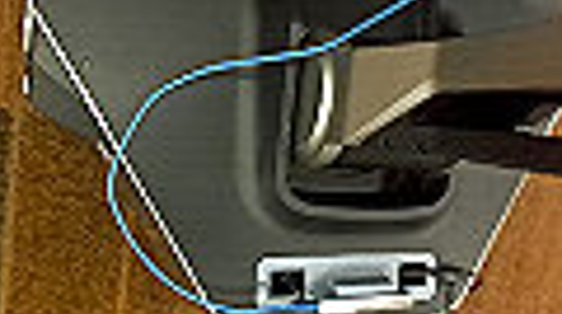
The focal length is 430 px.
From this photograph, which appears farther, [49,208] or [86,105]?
[49,208]

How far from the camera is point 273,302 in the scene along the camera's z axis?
0.436 m

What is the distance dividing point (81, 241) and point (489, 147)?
2.077 feet

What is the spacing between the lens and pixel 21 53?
2.011ft

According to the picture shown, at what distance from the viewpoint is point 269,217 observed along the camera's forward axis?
422 millimetres

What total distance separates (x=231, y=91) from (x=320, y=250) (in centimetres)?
18.9

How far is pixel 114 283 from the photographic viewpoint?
2.301 feet

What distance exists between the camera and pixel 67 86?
369mm

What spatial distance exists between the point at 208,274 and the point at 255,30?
242 millimetres

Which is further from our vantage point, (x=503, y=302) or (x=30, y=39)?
(x=503, y=302)

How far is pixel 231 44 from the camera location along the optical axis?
40.3cm

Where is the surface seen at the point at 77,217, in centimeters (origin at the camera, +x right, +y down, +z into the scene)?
(-32.9, 9.8, 66.9)

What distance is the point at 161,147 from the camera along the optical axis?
1.265 feet

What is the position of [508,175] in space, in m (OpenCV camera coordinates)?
(0.273, 0.023, 0.525)

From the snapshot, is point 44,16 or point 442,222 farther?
point 442,222

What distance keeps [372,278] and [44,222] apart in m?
0.509

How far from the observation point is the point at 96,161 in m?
0.668

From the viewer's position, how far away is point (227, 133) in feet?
1.314

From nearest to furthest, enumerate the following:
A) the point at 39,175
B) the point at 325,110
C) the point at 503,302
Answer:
1. the point at 325,110
2. the point at 39,175
3. the point at 503,302

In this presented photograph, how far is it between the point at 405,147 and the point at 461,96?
0.049 metres

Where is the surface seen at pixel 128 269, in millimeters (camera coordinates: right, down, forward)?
(-259, 192, 706)

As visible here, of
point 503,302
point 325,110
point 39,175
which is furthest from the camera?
point 503,302

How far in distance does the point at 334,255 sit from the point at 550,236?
0.868 m
